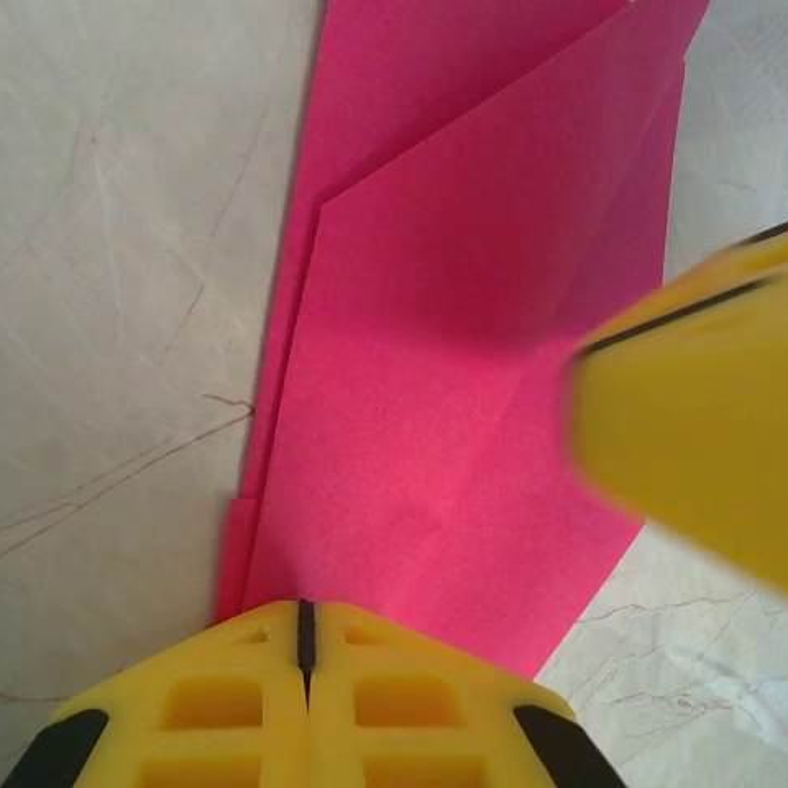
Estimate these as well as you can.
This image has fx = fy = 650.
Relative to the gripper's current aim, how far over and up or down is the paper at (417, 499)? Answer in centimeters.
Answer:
1.8 cm right, 1.2 cm up
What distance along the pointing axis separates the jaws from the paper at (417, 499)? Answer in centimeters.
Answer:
1.8 cm
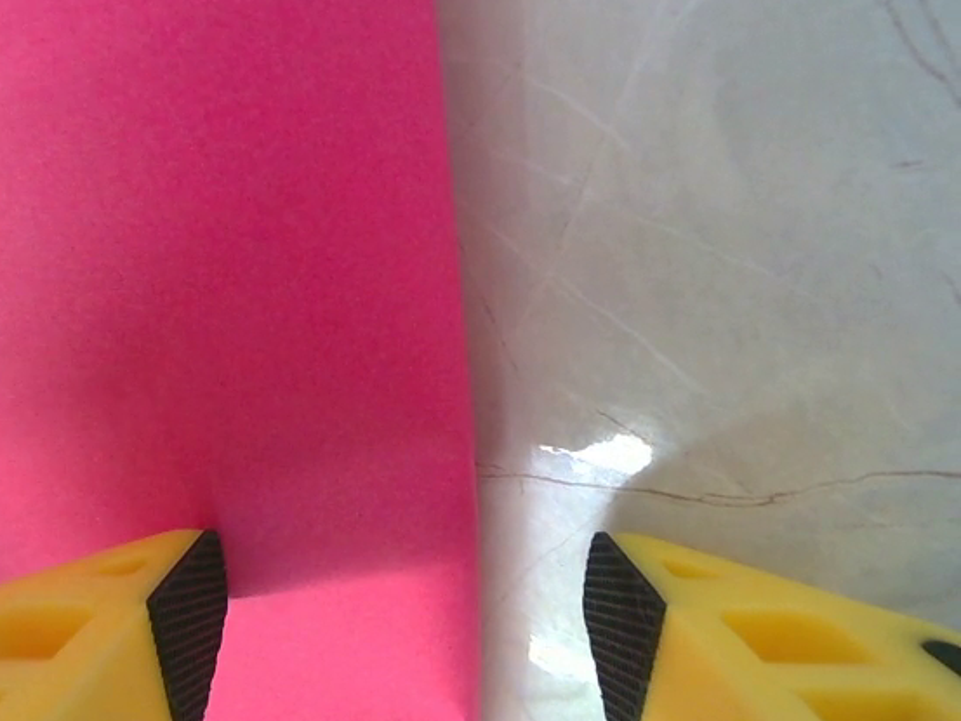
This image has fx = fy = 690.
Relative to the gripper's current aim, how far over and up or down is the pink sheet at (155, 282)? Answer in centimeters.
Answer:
3.6 cm left, 3.3 cm up
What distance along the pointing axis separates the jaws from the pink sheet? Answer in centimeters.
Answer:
2.1 cm
